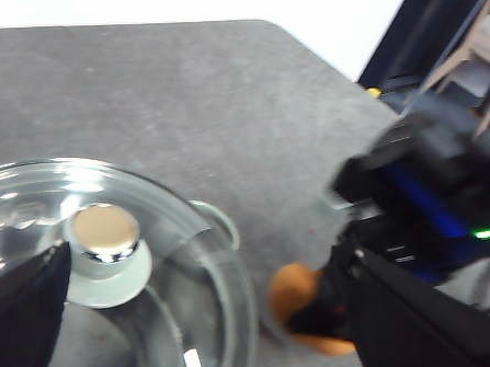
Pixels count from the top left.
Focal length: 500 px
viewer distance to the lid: 16.9 inches.
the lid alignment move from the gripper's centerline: Left by 1.6 inches / down by 9.0 inches.
